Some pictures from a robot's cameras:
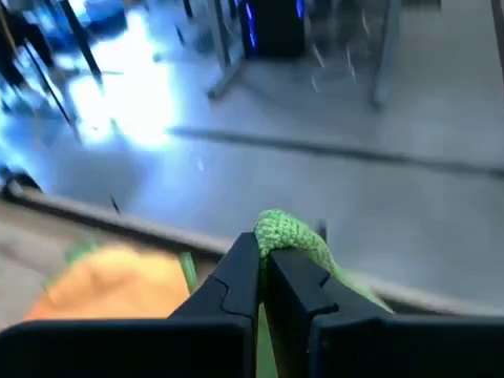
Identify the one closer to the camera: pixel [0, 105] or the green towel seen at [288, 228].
green towel seen at [288, 228]
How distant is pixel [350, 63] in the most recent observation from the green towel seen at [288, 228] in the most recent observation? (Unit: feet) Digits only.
9.7
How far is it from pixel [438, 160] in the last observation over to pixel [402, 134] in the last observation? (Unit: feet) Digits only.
0.9
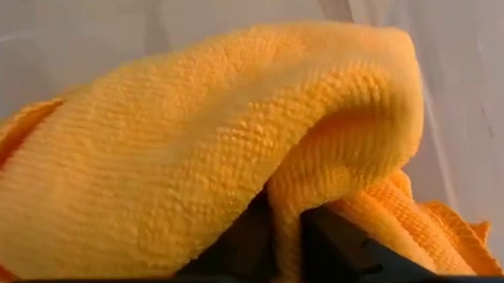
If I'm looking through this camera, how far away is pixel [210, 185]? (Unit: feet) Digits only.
0.2
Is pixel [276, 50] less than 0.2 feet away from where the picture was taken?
No.
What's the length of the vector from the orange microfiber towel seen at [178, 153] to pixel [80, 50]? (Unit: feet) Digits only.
0.5
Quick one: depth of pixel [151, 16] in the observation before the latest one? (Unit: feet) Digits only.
14.0
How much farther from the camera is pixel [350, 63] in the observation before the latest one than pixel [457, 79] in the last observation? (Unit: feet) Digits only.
8.5
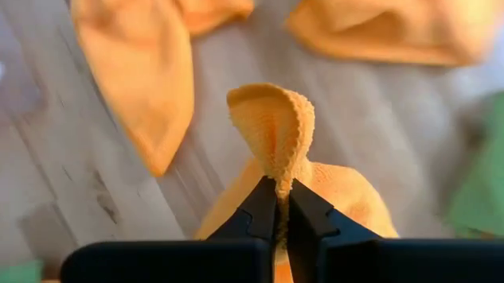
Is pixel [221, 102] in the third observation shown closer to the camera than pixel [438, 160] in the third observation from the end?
Yes.
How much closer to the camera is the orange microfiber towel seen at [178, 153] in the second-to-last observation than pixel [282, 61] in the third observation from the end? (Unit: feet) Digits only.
9.4
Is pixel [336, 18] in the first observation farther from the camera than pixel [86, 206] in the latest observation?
Yes.
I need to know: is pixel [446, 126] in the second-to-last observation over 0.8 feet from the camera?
No.
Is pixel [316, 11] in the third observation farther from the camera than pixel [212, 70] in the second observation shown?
Yes.
